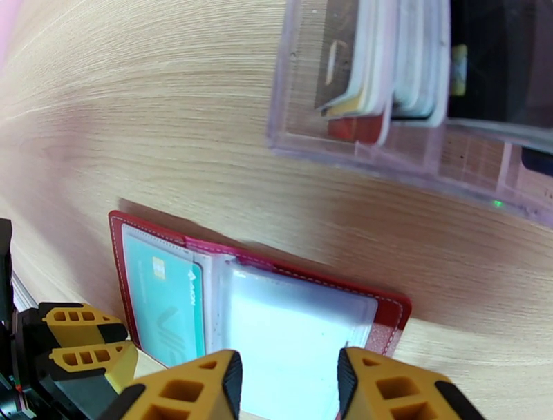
Operator: Which fits the blank to make this false, farther from or closer to: 'the teal credit card at (164, 279) is ___ the camera than the black card at (341, 22)'?
Robot: closer to
Operator: To increase the gap between the black card at (341, 22) and the teal credit card at (164, 279) by moving only the black card at (341, 22), do I sweep it right or left in the image?
Robot: right
Operator: Seen from the camera, in which direction would pushing the teal credit card at (164, 279) sideways never bring it nearer to the black card at (341, 22): left or right?
Robot: left
Operator: Starting at the camera, which would the arm touch after the shorter straight move, the teal credit card at (164, 279) or the black card at (341, 22)?
Robot: the black card
